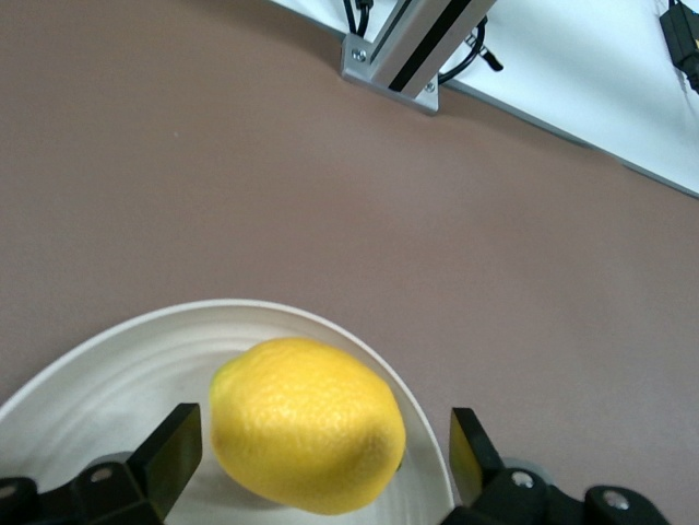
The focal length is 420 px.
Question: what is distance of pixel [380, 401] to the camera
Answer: Looks like 15.7 centimetres.

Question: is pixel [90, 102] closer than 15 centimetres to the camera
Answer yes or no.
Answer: no

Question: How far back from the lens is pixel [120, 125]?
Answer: It's about 21.8 centimetres away.

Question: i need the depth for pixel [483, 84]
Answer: It's roughly 38.1 centimetres from the lens.

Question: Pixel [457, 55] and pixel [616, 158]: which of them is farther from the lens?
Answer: The more distant is pixel [616, 158].

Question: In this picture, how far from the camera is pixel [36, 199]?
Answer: The camera is 18.9 centimetres from pixel [36, 199].

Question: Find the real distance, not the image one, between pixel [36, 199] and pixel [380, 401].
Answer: Looks like 17.6 centimetres.

